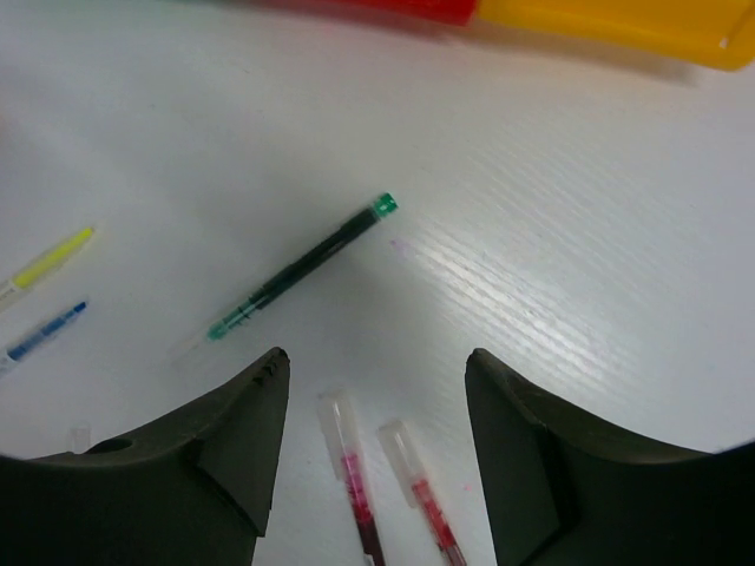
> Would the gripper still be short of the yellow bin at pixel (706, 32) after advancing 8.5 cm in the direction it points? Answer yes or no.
yes
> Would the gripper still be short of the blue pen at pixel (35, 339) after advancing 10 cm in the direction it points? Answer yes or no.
no
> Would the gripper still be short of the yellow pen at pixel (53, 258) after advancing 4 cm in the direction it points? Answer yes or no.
yes
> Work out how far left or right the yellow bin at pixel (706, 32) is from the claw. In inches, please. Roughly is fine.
right 5 in
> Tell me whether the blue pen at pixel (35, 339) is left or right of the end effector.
left
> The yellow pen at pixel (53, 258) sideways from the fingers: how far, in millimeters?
left 164 mm
